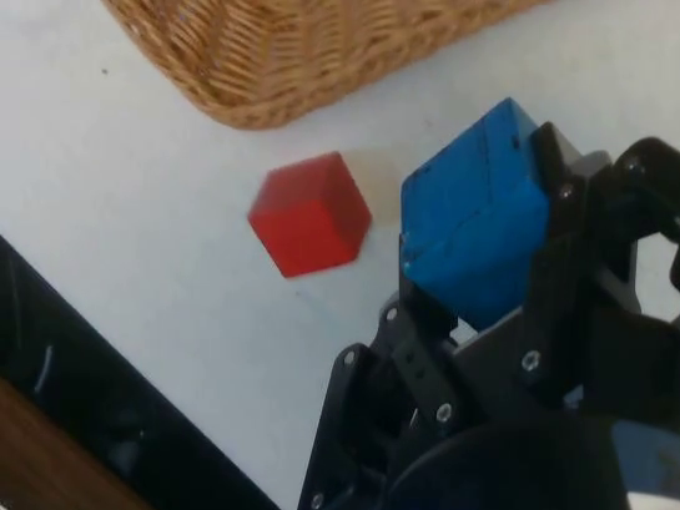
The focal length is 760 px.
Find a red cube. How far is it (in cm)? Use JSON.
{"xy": [311, 215], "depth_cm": 42.1}
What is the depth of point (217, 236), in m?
0.510
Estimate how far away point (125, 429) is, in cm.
76.2
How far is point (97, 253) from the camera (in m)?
0.539
